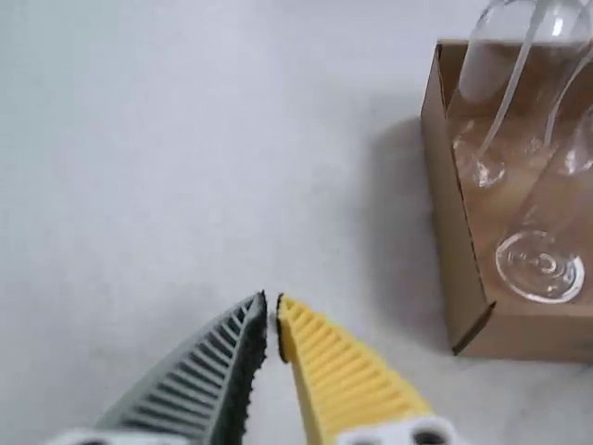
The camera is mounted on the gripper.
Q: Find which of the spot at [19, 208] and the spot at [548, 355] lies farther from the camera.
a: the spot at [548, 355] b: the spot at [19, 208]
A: b: the spot at [19, 208]
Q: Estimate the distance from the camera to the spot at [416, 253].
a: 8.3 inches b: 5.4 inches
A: a: 8.3 inches
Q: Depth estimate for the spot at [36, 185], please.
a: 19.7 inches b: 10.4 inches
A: b: 10.4 inches
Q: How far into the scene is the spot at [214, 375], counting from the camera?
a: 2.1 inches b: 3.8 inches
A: b: 3.8 inches
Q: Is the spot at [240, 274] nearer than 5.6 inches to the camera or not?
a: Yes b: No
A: b: No
